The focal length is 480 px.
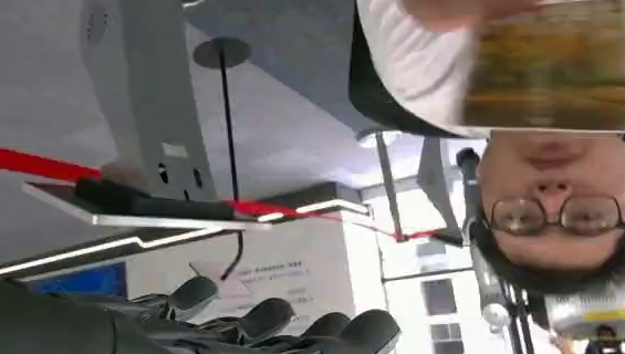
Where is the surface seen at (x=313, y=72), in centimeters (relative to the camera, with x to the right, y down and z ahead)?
(-0.4, -57.5, 272.0)

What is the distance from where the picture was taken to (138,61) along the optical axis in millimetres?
1082

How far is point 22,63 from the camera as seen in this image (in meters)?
2.12

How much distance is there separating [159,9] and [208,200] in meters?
0.49

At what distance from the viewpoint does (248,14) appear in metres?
2.09

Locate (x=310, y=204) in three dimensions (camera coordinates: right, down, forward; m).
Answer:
(-0.039, 0.301, 5.258)

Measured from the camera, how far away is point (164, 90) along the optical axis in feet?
3.67

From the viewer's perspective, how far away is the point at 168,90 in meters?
1.13

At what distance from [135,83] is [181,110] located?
0.419ft

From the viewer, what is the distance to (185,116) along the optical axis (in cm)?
114.1

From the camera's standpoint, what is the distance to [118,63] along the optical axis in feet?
3.51

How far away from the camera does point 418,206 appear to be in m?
5.40

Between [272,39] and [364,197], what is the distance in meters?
3.49

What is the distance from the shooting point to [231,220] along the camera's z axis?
1107mm

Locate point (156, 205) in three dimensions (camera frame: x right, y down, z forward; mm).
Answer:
(-321, 58, 953)
